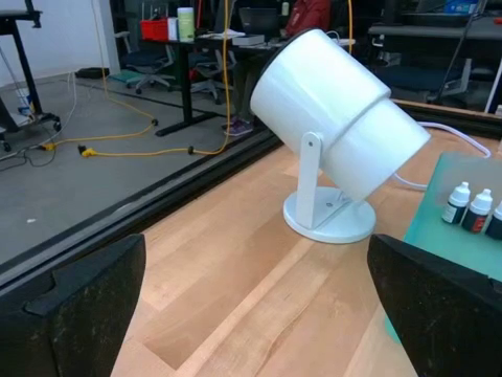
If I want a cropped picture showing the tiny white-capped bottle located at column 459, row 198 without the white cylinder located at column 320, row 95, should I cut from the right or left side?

left

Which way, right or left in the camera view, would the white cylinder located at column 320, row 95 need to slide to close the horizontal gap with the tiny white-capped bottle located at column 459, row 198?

right

